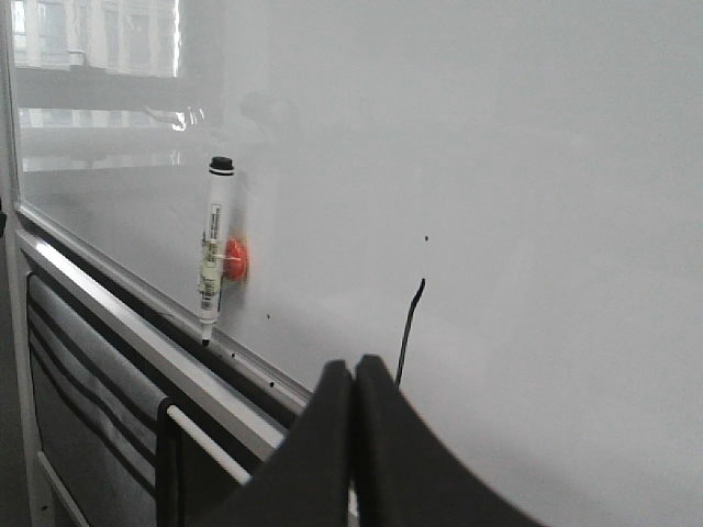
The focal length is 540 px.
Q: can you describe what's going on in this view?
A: the camera is looking at a glossy white surface like a whiteboard, with a metal rail along its lower edge and bright window reflections at the upper left. a marker stands upright near a red round object, and there's a short black line and a few tiny dark specks on the white surface. a dark gripper pokes in from the bottom.
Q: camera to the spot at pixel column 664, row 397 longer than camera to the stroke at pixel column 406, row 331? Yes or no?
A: No
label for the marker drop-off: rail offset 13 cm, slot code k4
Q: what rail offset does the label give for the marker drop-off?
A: the label gives a rail offset of 13 cm.
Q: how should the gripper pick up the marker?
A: close gently around the middle of its barrel and keep the tip from dragging on the board.
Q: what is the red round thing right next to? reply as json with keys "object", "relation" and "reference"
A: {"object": "red round thing", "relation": "next to", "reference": "white marker"}
